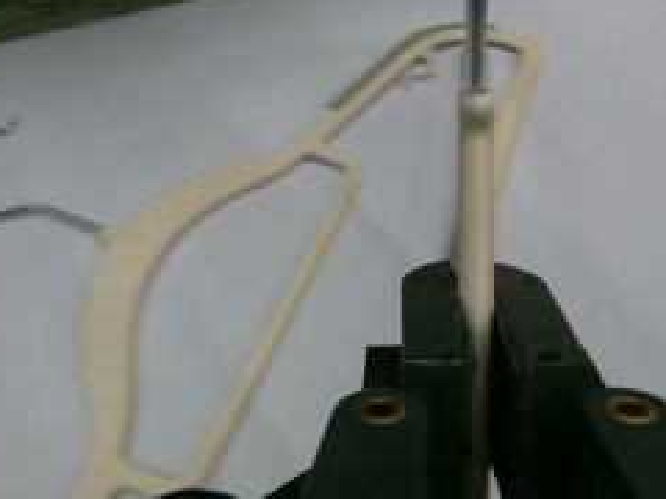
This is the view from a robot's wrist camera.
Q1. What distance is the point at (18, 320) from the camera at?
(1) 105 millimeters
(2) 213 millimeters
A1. 2

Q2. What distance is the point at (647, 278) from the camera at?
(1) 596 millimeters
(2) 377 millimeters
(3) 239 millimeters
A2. 3

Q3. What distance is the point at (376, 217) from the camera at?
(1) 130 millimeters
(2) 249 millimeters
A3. 2

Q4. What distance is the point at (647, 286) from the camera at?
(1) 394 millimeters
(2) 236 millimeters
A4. 2

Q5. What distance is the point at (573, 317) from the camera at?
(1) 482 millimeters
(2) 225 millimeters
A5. 2

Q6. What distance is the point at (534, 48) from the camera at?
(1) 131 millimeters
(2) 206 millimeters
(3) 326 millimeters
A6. 3

